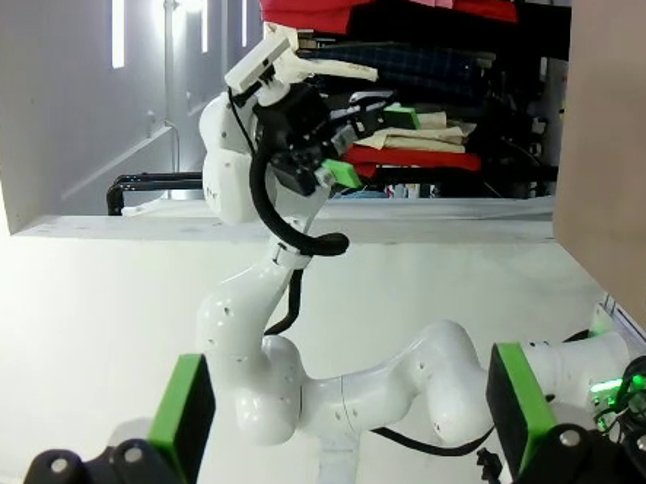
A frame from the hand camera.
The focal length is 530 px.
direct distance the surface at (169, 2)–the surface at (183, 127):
113 cm.
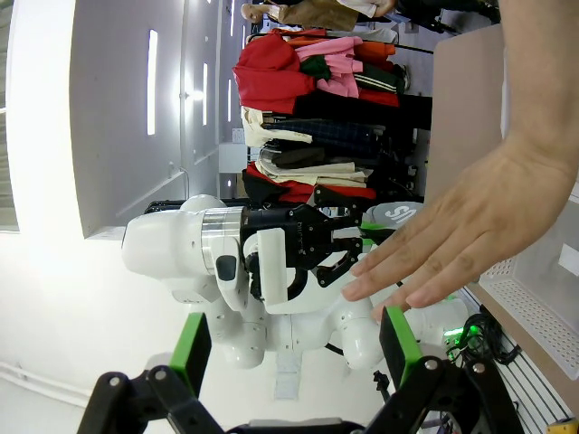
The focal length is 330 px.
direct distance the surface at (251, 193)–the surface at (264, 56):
86 cm.
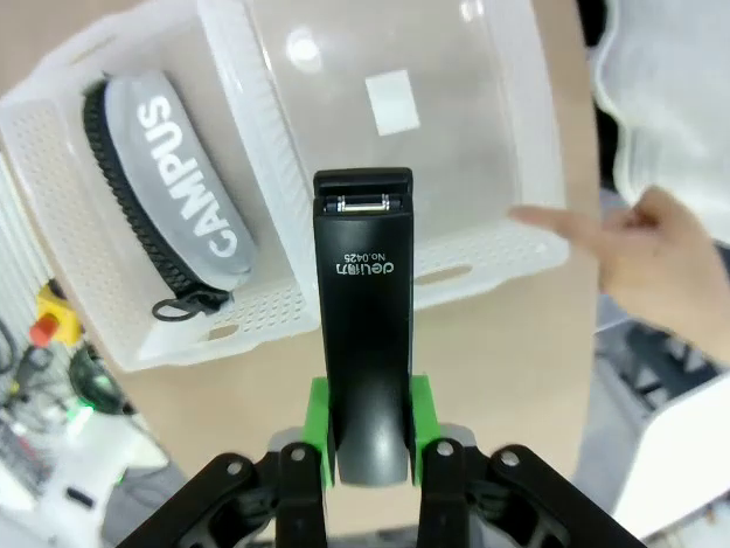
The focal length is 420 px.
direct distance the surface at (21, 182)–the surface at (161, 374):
28 cm.
